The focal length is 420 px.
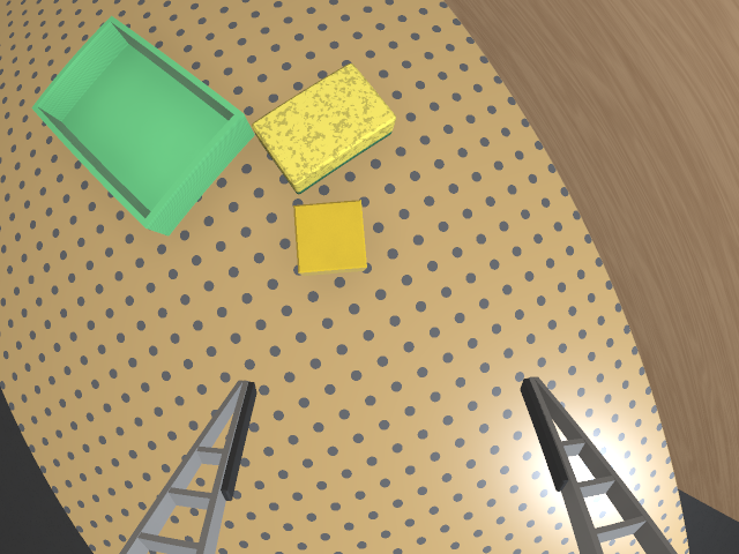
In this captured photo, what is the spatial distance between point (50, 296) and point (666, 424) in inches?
45.89

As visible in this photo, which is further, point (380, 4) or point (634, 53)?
point (634, 53)

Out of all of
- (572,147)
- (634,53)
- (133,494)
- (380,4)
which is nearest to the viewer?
(133,494)

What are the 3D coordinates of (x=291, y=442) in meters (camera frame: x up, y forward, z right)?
(-0.135, 0.323, -0.063)

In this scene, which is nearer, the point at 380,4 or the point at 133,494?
the point at 133,494

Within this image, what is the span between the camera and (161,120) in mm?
324

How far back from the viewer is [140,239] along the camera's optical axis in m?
0.322

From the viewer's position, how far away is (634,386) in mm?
346

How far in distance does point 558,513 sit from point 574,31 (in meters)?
0.673

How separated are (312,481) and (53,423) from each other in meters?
0.255

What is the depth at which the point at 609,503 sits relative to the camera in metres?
0.340

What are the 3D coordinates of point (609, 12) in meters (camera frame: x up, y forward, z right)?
(0.380, 0.460, 0.349)

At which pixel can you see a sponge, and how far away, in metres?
(325, 127), 0.302 metres

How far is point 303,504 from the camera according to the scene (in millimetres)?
321

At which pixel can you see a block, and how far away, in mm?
(329, 238), 285 mm

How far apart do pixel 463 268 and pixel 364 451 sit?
0.560 ft

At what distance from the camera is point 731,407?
560 mm

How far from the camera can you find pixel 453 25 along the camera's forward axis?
0.348 metres

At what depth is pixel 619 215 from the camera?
27.44 inches

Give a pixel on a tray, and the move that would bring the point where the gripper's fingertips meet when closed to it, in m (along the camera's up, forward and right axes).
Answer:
[142,125], offset (0.170, 0.195, -0.208)
